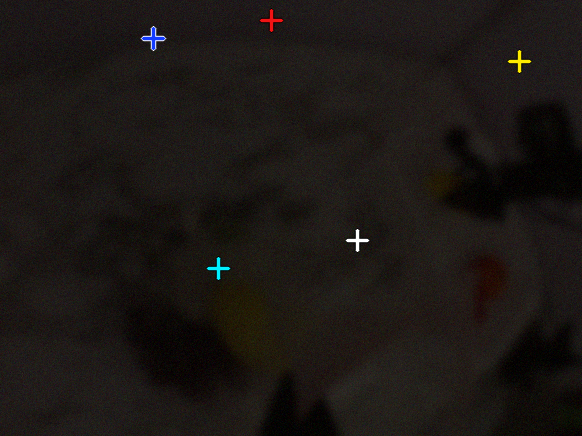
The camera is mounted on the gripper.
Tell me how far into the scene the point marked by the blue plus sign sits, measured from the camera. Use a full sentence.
As far as I can tell, the point marked by the blue plus sign is 40.6 cm from the camera.

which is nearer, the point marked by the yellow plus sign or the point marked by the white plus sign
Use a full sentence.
The point marked by the yellow plus sign and the point marked by the white plus sign differ in depth, and the closer of them is the point marked by the white plus sign.

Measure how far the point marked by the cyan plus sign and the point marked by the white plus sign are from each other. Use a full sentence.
The point marked by the cyan plus sign and the point marked by the white plus sign are 22.3 cm apart.

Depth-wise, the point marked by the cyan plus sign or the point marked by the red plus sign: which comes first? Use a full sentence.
Of the two, the point marked by the cyan plus sign and the point marked by the red plus sign, the one nearest the camera is the point marked by the cyan plus sign.

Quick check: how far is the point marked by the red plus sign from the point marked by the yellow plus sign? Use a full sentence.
The segment joining the point marked by the red plus sign and the point marked by the yellow plus sign has a length of 61.1 cm.

